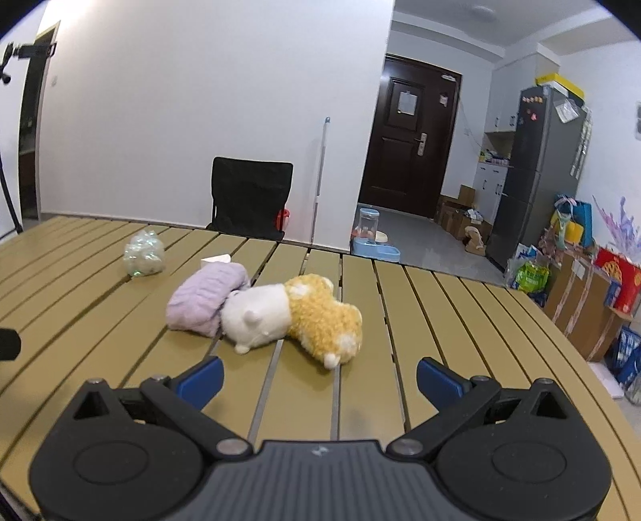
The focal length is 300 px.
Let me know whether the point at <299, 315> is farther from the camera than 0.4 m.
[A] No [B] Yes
[A]
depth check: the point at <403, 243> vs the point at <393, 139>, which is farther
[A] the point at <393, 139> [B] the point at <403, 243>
[A]
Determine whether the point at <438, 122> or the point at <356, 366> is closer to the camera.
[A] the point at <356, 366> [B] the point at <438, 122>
[A]
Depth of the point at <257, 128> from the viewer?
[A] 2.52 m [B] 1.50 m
[B]
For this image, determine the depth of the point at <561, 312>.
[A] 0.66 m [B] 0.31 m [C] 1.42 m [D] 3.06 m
[C]
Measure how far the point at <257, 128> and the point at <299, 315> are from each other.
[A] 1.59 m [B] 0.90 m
[A]
